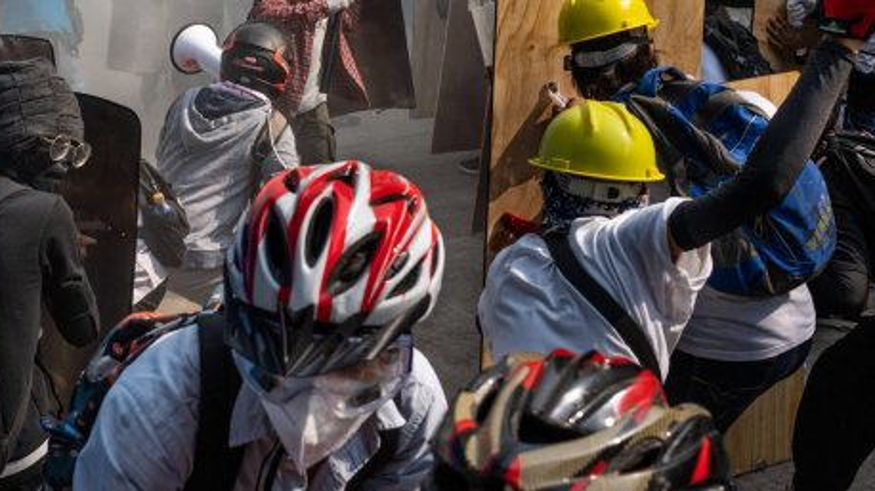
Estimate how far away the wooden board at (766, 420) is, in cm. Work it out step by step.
Opposite edges: (805, 364), (736, 475)
Real size ≈ 39.3 cm
Size in pixels = √((805 - 736)² + (475 - 364)²) = 131 px
Focal length ≈ 1260 px
Depth = focal length · real size / size in pixels = 1260 · 39.3 / 131 = 378.0 cm
